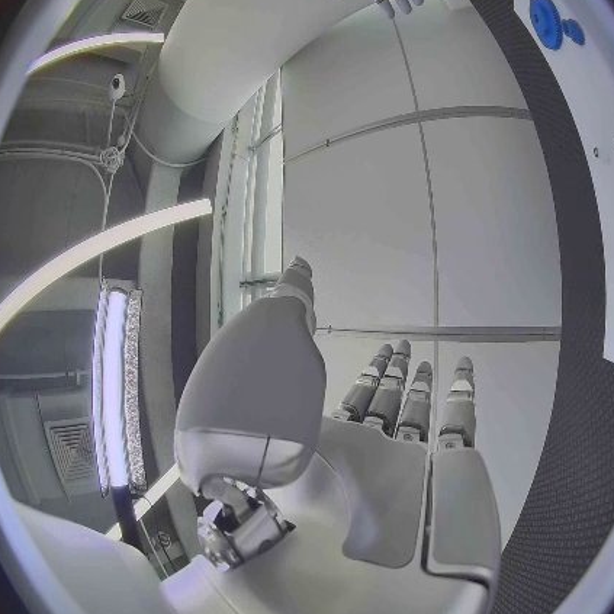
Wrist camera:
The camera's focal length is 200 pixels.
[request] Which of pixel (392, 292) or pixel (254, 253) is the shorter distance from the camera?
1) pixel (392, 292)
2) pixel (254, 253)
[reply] 1)
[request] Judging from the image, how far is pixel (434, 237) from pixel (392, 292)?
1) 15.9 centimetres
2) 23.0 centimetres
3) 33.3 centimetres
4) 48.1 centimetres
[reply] 2)
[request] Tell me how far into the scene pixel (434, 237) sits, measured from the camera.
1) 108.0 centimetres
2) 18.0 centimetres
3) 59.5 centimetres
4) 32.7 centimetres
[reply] 3)
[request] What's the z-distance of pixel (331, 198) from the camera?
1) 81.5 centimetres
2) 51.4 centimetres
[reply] 1)
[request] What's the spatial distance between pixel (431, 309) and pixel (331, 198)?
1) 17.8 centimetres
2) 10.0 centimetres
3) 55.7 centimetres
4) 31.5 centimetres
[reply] 3)
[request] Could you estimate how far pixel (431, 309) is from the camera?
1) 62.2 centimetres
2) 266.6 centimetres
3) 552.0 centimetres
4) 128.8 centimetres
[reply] 1)
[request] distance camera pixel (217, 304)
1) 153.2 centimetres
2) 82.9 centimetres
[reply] 1)
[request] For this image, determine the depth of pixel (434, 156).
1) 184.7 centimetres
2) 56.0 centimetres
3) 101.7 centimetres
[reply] 2)
